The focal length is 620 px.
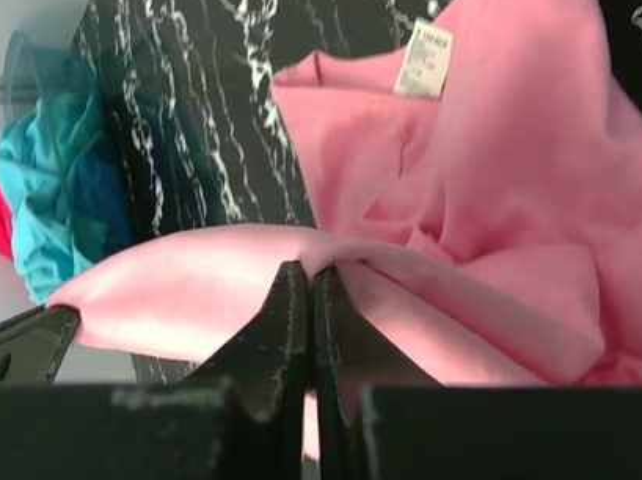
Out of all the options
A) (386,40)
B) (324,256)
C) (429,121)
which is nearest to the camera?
(324,256)

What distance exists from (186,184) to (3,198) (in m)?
0.279

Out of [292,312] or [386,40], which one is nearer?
[292,312]

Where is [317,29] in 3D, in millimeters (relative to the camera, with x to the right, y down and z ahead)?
(-2, -129, 367)

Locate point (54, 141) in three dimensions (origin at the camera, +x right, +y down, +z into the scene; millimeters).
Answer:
(-296, -109, 672)

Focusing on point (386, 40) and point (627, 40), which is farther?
point (386, 40)

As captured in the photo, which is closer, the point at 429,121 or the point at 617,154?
the point at 617,154

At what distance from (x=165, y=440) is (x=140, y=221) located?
27.38 inches

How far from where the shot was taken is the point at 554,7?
0.222m

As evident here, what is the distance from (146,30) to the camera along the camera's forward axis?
58.4 centimetres

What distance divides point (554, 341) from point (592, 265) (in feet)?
0.147

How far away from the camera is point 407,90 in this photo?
30.6 centimetres

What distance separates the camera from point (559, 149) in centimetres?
23.6

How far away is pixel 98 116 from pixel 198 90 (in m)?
0.249

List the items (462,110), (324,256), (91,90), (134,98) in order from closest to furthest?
(324,256) < (462,110) < (134,98) < (91,90)

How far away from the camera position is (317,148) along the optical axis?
357mm

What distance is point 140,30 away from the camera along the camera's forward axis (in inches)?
23.58

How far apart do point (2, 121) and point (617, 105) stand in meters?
0.852

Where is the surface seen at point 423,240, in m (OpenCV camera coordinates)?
(0.050, 0.000, 0.303)

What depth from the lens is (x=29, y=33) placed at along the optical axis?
0.746m

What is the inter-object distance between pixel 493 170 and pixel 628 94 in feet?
0.192

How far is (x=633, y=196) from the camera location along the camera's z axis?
8.71 inches

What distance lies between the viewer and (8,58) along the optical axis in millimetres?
770
